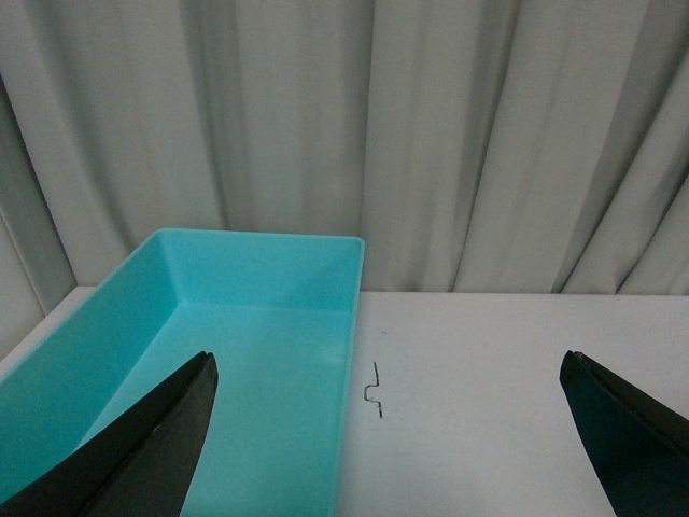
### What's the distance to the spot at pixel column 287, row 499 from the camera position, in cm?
33.4

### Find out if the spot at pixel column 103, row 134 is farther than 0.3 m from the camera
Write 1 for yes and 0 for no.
1

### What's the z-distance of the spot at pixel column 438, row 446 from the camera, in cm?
38.2

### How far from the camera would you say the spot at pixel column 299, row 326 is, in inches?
20.1

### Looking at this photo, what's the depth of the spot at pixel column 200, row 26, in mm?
408

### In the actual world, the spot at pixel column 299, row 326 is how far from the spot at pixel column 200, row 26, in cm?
33.0

